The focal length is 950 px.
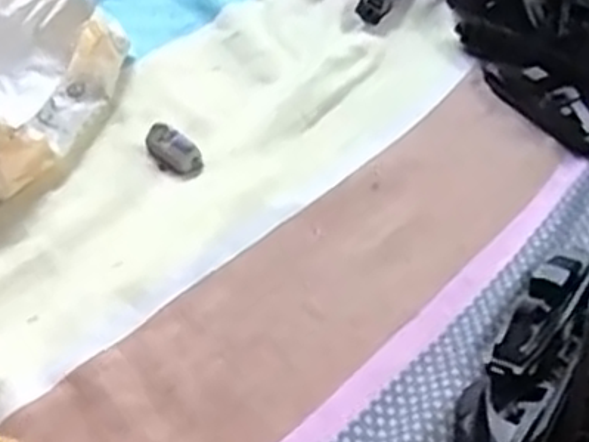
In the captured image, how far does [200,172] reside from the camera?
17.79 inches

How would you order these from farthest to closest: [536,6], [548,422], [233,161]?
1. [536,6]
2. [233,161]
3. [548,422]

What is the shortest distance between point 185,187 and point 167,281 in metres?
0.067

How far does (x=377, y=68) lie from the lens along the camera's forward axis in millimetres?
531

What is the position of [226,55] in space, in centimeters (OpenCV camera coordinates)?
(-3.8, -9.1, 52.5)

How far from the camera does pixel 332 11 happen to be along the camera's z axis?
570mm

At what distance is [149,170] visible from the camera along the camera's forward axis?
453 millimetres

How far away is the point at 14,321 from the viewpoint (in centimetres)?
37.5

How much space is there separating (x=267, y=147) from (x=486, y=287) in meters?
0.123

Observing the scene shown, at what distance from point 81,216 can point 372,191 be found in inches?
5.43

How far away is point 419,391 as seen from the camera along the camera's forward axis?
37.4 centimetres

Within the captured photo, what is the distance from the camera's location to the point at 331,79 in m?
0.515

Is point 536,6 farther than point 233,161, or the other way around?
point 536,6

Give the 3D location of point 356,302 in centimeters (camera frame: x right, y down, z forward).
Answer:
(2.6, 3.4, 40.8)

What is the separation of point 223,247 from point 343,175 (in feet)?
0.270

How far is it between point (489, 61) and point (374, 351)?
22.2cm

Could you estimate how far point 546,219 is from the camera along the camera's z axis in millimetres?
452

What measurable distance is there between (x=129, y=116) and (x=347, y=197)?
11.9cm

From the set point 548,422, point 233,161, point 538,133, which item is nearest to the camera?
point 548,422

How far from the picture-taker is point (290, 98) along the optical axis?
496 mm

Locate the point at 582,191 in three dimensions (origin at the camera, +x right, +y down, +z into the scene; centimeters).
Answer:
(13.6, -1.4, 47.3)

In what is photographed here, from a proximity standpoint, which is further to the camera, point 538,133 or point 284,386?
point 538,133

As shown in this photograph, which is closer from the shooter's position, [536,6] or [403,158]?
[403,158]
